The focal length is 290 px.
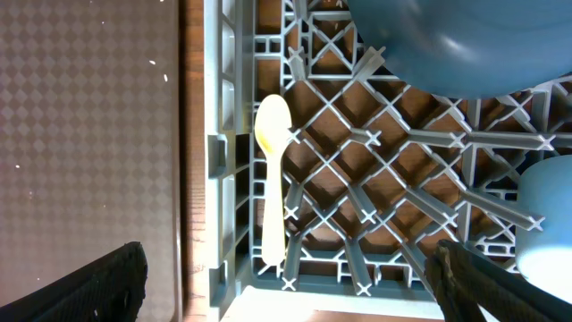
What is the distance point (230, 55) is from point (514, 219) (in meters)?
0.23

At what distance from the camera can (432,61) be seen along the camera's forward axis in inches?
7.25

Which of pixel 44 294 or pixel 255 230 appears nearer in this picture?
pixel 44 294

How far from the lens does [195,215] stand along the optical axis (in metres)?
0.31

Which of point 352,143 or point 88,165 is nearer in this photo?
point 352,143

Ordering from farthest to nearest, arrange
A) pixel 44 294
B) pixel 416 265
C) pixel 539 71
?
1. pixel 416 265
2. pixel 539 71
3. pixel 44 294

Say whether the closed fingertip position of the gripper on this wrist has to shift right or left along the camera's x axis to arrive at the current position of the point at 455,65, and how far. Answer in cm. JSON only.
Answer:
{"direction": "right", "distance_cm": 10.9}

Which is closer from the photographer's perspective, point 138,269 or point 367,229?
point 138,269

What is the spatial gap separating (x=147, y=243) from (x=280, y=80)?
22.4cm

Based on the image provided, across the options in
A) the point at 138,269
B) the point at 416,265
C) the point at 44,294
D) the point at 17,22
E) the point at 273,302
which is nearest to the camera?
the point at 44,294

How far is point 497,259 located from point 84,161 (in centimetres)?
42.7

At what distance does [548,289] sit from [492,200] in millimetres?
66

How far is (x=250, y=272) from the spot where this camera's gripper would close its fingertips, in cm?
20.6

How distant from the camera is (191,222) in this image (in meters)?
0.31

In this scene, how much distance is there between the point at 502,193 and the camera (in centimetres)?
25.6

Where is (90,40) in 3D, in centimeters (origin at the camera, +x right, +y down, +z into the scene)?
(-19.7, -12.2, 29.4)

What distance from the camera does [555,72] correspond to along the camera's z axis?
0.582 feet

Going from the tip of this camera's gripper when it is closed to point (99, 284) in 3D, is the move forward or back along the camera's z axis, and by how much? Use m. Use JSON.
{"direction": "back", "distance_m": 0.022}

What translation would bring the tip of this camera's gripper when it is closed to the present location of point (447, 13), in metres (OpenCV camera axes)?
(0.096, -0.120, 0.073)

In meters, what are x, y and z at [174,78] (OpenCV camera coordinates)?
(-0.108, -0.081, 0.289)

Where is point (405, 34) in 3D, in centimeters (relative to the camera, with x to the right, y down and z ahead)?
(7.6, -7.8, 18.1)

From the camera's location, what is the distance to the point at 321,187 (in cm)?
28.8

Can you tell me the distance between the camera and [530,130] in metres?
0.25

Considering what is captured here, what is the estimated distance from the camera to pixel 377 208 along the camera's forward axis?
0.925 ft

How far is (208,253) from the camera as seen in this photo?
0.20m

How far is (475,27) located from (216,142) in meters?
0.18

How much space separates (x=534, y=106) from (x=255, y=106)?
245mm
